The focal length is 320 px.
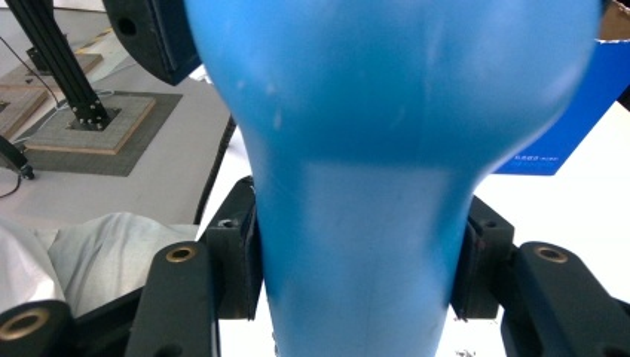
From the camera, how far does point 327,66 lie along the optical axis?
4.2cm

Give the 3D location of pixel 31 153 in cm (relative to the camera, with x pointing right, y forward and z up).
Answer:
(-122.9, 139.4, 10.4)

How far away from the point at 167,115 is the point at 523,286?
1742 mm

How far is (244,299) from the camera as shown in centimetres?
7.4

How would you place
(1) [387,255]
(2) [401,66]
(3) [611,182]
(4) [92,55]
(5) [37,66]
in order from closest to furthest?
(2) [401,66] → (1) [387,255] → (3) [611,182] → (5) [37,66] → (4) [92,55]

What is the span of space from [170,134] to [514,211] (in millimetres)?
1466

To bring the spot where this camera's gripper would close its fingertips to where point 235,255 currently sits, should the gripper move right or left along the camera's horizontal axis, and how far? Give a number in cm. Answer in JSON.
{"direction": "left", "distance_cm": 2.6}

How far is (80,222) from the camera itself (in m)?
1.15

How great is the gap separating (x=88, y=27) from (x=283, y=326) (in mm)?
3036

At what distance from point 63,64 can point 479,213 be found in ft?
5.68

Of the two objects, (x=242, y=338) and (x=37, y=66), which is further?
(x=37, y=66)

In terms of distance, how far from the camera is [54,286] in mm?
342

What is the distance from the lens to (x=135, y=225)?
1.540 ft

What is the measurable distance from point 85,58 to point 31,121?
631 millimetres

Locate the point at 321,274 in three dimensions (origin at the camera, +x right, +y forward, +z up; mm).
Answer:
(1, 66, -20)

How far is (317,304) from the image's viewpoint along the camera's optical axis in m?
0.07

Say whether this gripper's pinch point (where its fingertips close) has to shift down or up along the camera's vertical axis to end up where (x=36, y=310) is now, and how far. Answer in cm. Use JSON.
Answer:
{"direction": "down", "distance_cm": 1.7}

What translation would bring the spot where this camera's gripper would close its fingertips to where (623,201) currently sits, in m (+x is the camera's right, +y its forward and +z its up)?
(0.322, 0.231, -0.019)

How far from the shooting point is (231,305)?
75mm

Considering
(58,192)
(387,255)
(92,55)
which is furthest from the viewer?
(92,55)

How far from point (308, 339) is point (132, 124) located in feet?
5.54

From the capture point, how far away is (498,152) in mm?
51

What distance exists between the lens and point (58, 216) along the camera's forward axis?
116.5cm

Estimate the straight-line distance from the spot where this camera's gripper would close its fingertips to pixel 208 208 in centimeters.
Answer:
25.1

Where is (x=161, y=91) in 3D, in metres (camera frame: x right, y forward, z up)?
(-0.831, 1.745, 0.469)

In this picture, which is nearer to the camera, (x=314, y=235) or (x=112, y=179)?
(x=314, y=235)

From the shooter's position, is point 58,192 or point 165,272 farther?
point 58,192
